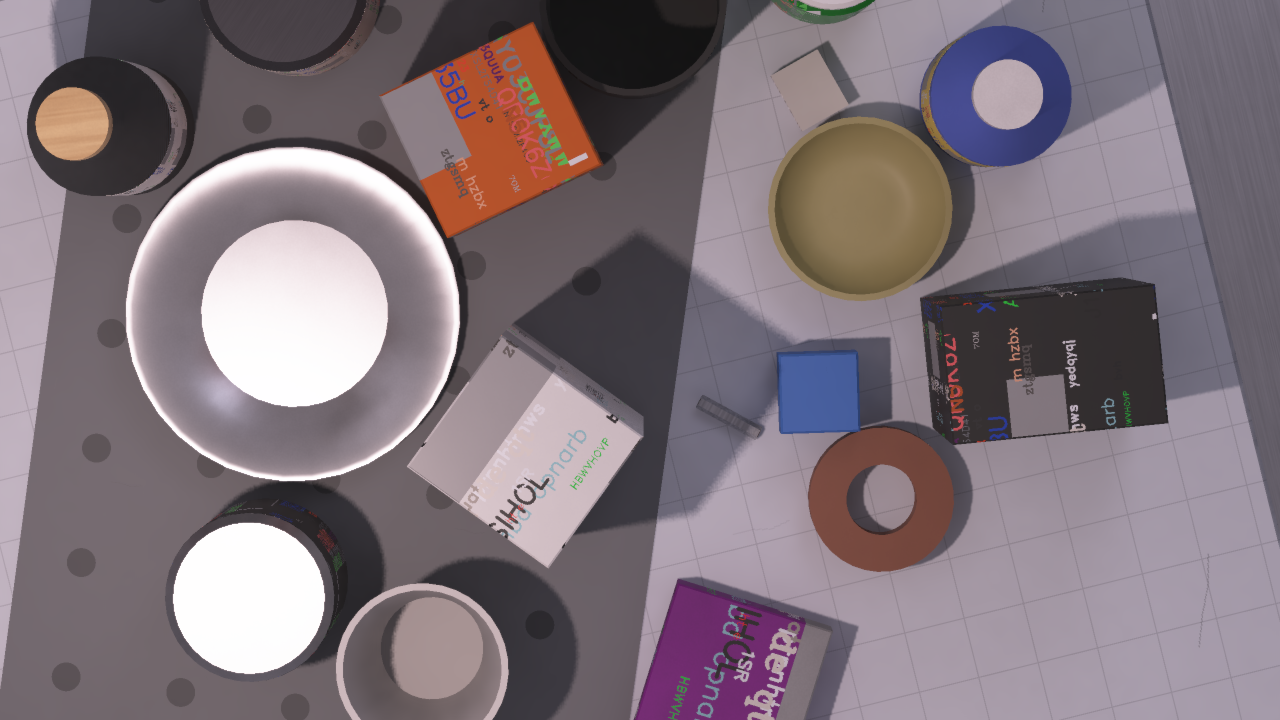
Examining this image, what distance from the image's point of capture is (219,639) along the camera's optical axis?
7.282 ft

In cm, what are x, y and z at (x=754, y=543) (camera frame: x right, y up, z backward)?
(5.2, -8.4, -232.9)

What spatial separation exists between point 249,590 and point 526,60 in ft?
0.856

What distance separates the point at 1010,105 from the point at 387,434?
0.335 meters

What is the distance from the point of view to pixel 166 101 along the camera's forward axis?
2207 millimetres

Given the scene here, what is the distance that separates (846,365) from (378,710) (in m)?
0.261

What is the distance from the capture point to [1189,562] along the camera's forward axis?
232.9 cm

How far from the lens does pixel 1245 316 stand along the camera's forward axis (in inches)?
122.77

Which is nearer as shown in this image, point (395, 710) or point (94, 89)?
point (94, 89)

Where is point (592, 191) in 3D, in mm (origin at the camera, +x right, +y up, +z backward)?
(-22, 77, -2322)

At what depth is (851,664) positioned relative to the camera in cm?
233.1

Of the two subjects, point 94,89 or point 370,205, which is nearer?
point 94,89

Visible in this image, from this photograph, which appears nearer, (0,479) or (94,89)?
(94,89)

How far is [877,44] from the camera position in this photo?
232.1 cm

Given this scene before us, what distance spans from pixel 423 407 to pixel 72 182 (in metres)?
0.221

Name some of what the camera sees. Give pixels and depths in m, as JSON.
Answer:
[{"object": "box", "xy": [529, 445], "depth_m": 2.141}]

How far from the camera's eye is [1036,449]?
232.7 centimetres

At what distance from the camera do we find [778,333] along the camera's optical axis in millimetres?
2325
